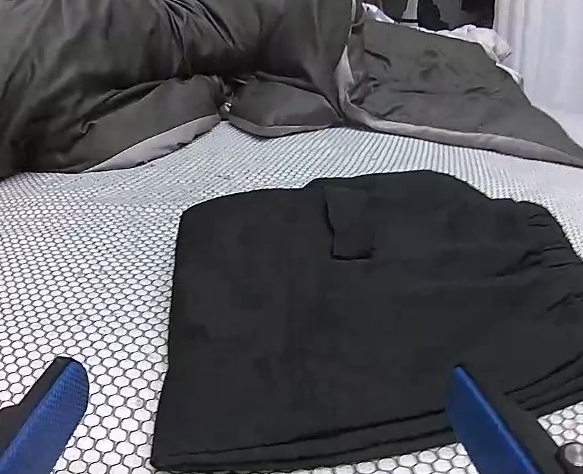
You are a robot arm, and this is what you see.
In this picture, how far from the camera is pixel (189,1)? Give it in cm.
71.5 cm.

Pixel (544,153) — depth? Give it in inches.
26.2 in.

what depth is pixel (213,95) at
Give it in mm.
793 mm.

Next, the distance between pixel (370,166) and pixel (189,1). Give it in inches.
18.5 in.

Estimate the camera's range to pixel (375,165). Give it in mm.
621 mm.

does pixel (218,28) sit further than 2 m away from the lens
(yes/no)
No.

